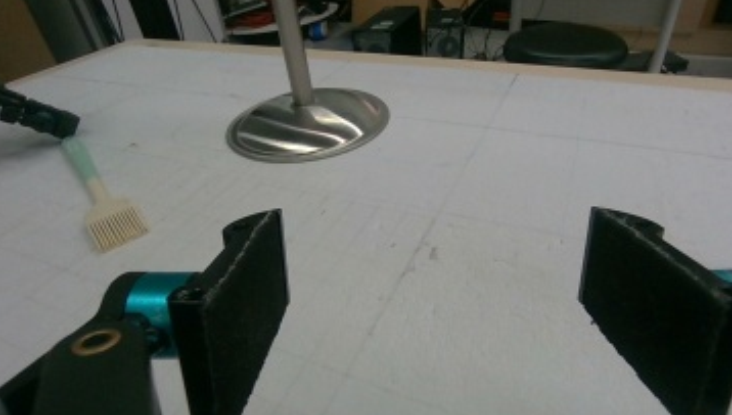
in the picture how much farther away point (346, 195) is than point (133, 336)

I'd say 24.7 centimetres.

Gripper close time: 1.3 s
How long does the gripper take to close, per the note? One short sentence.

The gripper takes 1.3 s to close.

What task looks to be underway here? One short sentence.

A robot arm on the left seems to be handling a pastry brush.

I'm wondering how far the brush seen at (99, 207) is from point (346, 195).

That's roughly 18.2 centimetres.

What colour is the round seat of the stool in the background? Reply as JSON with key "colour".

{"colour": "black"}

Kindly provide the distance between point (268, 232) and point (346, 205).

About 20.9 centimetres, straight-line.

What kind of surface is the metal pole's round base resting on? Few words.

a white tabletop

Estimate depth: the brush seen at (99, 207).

About 33.1 centimetres.

